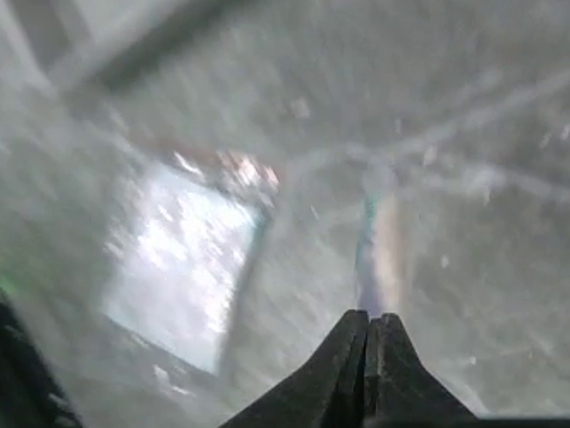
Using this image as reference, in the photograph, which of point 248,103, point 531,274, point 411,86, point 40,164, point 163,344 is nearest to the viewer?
point 531,274

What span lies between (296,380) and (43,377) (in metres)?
0.340

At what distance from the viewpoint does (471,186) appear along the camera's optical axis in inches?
11.70

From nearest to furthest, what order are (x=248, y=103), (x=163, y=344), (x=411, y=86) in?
(x=411, y=86)
(x=248, y=103)
(x=163, y=344)

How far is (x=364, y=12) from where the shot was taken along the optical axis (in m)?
0.317

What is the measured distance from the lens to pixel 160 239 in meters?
0.367

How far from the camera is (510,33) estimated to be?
28.8cm

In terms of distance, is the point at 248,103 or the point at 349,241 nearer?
the point at 349,241

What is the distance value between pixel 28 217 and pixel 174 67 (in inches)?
4.93

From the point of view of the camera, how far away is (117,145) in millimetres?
380

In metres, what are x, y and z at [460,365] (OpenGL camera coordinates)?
(0.081, -0.070, -0.301)

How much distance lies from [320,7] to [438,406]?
0.888 feet

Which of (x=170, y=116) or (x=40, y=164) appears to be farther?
(x=40, y=164)

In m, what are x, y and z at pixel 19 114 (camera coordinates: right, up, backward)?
(-0.146, 0.055, -0.409)

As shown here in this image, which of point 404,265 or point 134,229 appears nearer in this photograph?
point 404,265

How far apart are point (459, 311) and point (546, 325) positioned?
0.040 metres

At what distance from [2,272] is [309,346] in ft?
0.641

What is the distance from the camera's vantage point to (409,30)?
1.011 feet

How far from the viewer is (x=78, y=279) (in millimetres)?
395

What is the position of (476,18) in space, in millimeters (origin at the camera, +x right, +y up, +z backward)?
(85, 87, -295)

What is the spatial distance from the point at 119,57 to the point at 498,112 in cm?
19.2

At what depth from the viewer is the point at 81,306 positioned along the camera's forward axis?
0.395 metres

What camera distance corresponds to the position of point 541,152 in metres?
0.283
